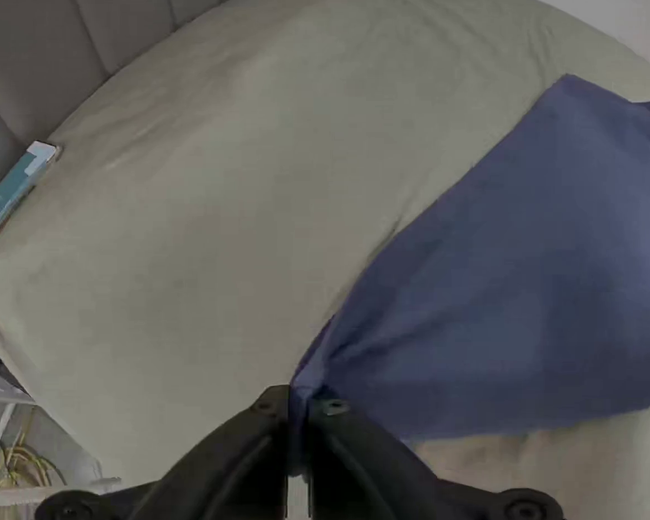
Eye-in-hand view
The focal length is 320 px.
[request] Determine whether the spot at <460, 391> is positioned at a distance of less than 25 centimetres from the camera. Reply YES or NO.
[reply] YES
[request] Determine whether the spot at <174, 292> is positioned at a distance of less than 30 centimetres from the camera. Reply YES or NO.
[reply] YES
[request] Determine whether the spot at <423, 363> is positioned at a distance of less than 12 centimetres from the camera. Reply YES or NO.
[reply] NO
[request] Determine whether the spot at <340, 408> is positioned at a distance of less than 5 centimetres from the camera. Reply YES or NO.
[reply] NO
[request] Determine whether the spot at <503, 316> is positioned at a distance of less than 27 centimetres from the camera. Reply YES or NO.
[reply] YES
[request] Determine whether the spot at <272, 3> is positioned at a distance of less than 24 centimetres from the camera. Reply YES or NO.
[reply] NO
